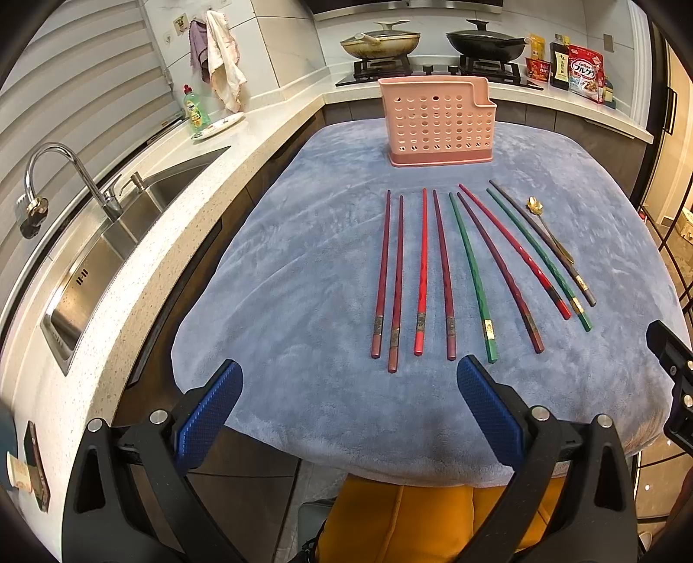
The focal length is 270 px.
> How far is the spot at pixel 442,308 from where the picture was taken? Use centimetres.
Looks like 24.0 centimetres.
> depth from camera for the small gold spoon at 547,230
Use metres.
Roughly 0.270 metres.
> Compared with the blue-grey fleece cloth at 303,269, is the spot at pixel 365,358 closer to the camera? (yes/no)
yes
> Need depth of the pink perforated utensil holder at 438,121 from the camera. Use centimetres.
33.6 centimetres or so.
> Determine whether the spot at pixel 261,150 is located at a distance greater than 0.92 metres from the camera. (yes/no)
no
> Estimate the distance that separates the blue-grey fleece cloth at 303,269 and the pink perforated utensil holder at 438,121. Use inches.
They're about 11.8 inches apart.
